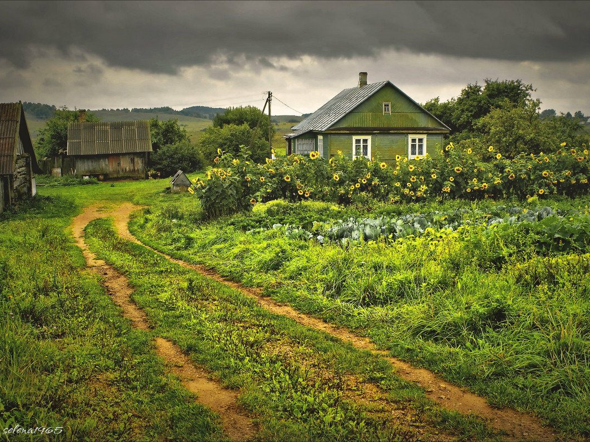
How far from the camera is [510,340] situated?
4.34 m

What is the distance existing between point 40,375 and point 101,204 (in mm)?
16140

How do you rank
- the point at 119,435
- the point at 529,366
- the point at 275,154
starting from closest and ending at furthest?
the point at 119,435
the point at 529,366
the point at 275,154

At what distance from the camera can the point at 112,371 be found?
13.8 feet

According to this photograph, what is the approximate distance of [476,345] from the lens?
4569mm

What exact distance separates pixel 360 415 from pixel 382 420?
0.57 ft

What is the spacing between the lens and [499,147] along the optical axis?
28.0 m

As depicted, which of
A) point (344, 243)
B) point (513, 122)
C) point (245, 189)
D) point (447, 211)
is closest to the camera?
point (344, 243)

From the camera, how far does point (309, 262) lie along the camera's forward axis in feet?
23.3

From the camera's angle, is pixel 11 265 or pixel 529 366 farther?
pixel 11 265

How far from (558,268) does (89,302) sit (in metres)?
6.08

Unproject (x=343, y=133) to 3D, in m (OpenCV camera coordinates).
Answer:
(2.93, -5.29, 26.80)

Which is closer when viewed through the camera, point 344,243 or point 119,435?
point 119,435

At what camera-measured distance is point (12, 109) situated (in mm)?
16726

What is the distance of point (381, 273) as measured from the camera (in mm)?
6206

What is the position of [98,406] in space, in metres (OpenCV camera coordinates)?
(-1.58, 1.49, 3.60)

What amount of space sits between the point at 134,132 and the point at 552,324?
3236cm

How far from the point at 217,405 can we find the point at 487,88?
40.1m

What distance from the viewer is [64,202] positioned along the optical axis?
18.2m

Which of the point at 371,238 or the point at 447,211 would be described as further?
the point at 447,211

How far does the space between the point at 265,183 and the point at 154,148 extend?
25.1m

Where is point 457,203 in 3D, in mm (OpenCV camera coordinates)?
(4639, -515, 12537)

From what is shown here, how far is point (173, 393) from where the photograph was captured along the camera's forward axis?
12.7 ft
